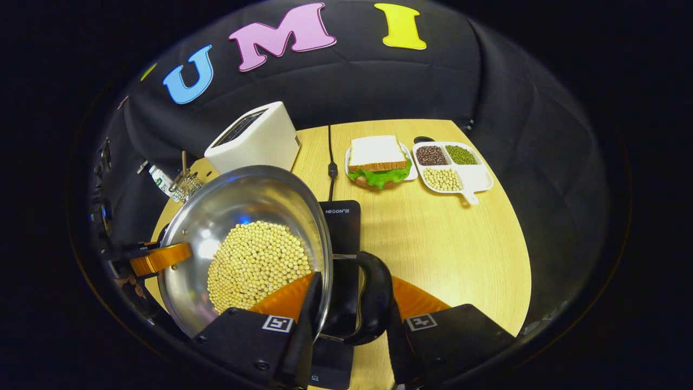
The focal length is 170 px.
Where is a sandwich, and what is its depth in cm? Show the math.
Location: (379, 161)
Opposite edges: (347, 162), (411, 162)
Span in the image = 411 - 347 = 64 px
Real span ≈ 11.4 cm
Depth = focal length × real span / span in the image = 170 × 11.4 / 64 = 30.3 cm
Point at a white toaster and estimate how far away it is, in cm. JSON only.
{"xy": [258, 141], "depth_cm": 27.4}
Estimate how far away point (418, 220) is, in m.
0.26
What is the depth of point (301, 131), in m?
0.54
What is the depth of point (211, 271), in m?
0.18
